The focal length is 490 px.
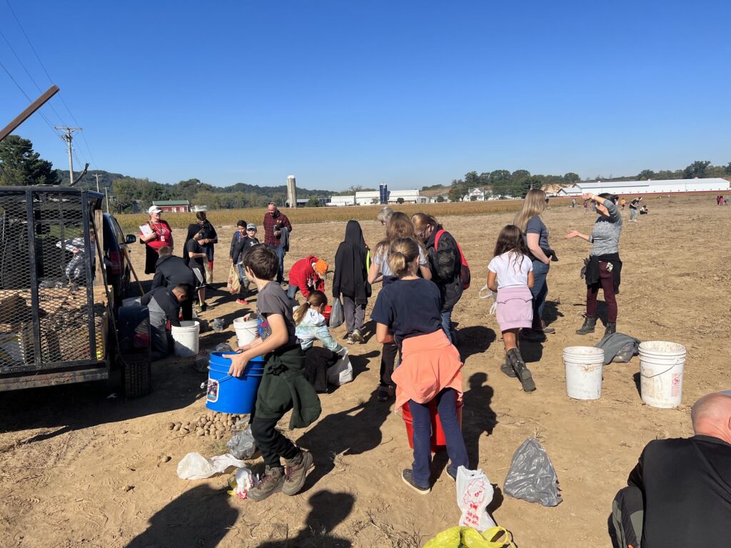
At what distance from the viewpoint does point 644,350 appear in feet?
15.2

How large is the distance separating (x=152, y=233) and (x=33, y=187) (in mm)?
5070

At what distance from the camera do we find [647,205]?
4716cm

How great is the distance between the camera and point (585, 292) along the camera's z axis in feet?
32.2

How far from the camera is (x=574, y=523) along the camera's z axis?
10.2 ft

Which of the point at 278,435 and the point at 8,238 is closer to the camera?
the point at 278,435

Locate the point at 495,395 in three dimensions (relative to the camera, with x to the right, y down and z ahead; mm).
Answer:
(1353, 1264, 5117)

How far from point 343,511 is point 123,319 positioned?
11.1ft

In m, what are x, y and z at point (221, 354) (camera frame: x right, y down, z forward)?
(-1.02, 0.57, 3.49)

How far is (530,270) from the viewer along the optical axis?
5066mm

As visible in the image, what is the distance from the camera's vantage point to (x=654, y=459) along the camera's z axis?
201cm

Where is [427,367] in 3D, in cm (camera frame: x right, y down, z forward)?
(41, 61, 322)

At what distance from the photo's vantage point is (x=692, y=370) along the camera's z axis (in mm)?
5520

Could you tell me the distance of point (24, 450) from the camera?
165 inches

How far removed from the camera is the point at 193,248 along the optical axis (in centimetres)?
962

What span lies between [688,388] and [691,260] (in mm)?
9176

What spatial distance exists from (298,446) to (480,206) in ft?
218

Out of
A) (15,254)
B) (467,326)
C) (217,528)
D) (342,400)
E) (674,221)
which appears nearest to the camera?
(217,528)

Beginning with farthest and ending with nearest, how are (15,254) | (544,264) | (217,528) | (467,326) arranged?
1. (467,326)
2. (544,264)
3. (15,254)
4. (217,528)

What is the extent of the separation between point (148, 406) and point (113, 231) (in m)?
3.94

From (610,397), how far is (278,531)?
3.51 meters

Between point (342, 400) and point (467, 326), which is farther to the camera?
point (467, 326)

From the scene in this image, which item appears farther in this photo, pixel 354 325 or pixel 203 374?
pixel 354 325
